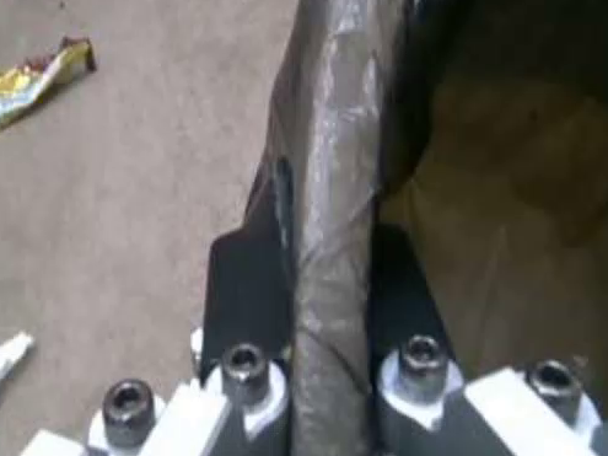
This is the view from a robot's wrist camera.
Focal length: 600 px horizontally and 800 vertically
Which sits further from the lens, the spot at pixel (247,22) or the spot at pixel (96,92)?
spot at pixel (247,22)
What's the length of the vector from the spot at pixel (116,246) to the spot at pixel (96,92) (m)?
0.271
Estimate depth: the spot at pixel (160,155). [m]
0.795
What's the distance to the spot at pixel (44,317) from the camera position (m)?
0.620
